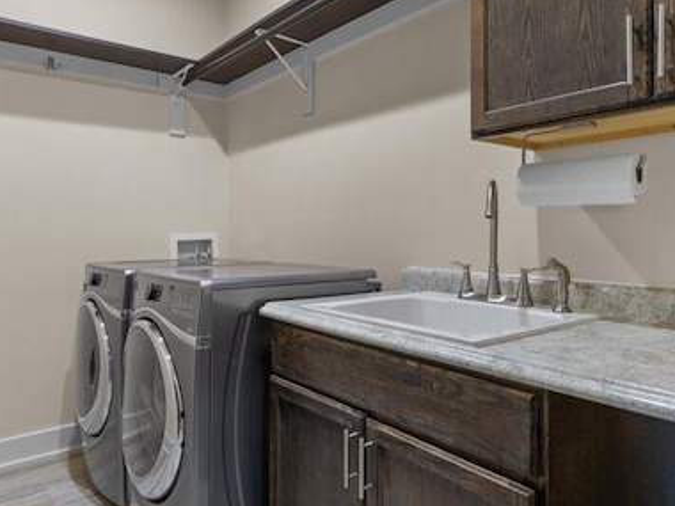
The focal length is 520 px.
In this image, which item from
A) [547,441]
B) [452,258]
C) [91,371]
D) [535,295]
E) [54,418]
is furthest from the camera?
[54,418]

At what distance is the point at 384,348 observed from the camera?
1233 millimetres

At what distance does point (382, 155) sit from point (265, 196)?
3.17ft

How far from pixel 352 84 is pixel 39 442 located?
2.28m

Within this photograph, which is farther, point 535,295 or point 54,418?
point 54,418

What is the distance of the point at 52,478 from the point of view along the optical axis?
2.51 metres

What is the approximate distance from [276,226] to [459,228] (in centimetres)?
123

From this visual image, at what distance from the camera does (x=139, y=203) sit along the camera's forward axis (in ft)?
9.56

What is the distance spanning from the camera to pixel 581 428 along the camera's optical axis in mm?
981

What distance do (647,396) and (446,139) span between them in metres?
1.21

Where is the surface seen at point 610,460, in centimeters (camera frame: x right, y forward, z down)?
(54, 104, 41)

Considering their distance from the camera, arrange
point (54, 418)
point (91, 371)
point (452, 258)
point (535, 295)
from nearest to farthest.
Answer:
point (535, 295), point (452, 258), point (91, 371), point (54, 418)

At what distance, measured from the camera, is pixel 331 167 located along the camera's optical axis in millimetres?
2376

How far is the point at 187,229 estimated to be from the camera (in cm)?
308

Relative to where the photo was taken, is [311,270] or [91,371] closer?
[311,270]

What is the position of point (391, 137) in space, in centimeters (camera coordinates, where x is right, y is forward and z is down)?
(22, 205, -47)

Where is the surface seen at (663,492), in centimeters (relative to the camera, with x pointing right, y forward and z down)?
(74, 119, 54)

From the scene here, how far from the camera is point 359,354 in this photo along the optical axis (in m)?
1.31

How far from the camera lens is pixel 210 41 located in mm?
3097

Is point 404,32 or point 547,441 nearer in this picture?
point 547,441

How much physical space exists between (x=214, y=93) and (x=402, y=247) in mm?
1766

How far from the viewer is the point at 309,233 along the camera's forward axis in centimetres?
255

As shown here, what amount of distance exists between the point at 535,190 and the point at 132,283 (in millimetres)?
1472
